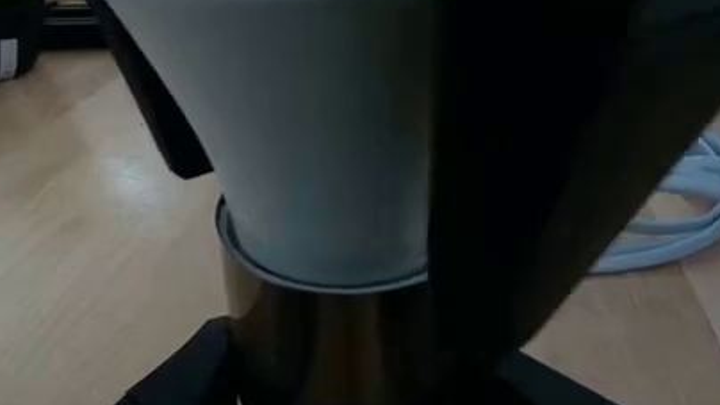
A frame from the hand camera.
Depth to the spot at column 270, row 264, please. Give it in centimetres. 7.7 cm.
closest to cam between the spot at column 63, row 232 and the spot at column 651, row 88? Looks like the spot at column 651, row 88.
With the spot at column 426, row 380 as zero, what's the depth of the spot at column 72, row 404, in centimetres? The spot at column 72, row 404 is 5.6 cm farther back.
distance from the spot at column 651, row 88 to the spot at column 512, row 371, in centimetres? Estimated: 5.4 cm.
